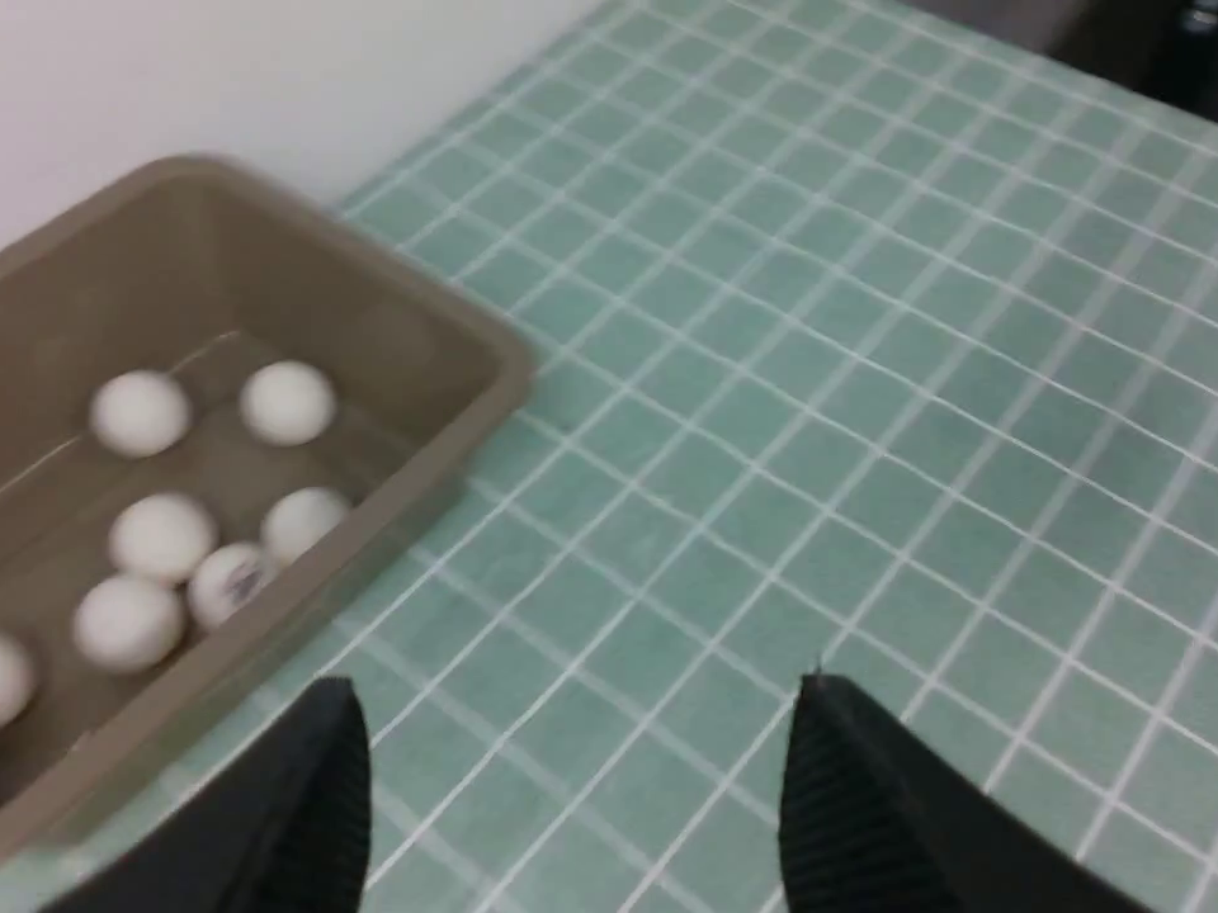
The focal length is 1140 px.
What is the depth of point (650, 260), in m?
0.595
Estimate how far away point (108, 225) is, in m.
0.483
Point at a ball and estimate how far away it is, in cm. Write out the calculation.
Position in the image: (141, 403)
Endpoints: (95, 436), (183, 392)
Size in pixels = sqrt((183 - 95)^2 + (436 - 392)^2) = 98 px
True size ≈ 4.2 cm
Distance from the camera = focal length * true size / size in pixels = 1140 * 4.2 / 98 = 48.9 cm
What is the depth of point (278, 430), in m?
0.503
